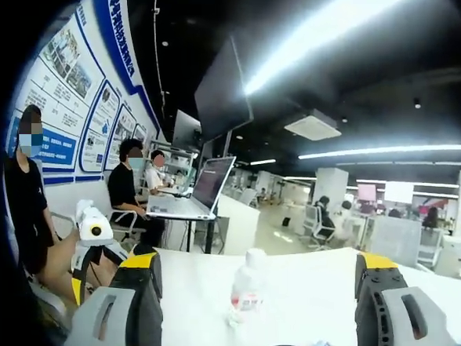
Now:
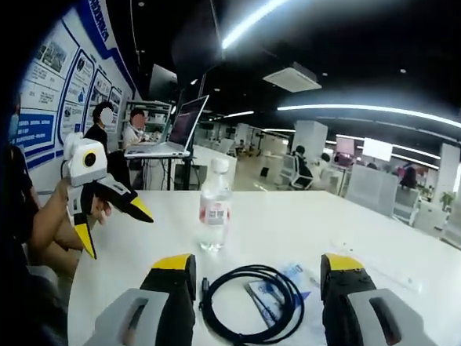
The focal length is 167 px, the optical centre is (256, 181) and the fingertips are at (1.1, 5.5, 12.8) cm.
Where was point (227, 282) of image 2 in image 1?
out of view
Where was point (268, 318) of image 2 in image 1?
out of view
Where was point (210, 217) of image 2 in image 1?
[243, 305]
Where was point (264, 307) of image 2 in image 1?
out of view
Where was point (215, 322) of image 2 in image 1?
out of view
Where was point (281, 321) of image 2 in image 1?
out of view
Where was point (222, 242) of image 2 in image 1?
[250, 319]
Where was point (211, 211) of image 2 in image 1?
[245, 300]
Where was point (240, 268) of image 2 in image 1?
out of view
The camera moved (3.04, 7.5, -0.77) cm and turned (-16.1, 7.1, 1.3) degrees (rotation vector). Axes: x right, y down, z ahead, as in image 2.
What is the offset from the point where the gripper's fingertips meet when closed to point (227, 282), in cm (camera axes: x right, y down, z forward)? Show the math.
In image 1: out of view, so can't triangulate
Depth: about 22.9 cm
Right of the camera: about -4.7 cm
Down from the camera: about 16.0 cm
From the fingertips = (right, down, depth) - fingertips = (-4.7, 16.0, 22.9) - (1.1, 5.5, 12.8) = (-5.8, 10.5, 10.1) cm
Is that point where the fingertips would close? no
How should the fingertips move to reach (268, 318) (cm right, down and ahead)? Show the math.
In image 1: out of view, so can't triangulate
Depth: about 16.2 cm
Right of the camera: about 1.5 cm
Down from the camera: about 17.6 cm
From the fingertips = (right, down, depth) - fingertips = (1.5, 17.6, 16.2) - (1.1, 5.5, 12.8) = (0.4, 12.1, 3.4) cm
Is that point where the fingertips would close? no
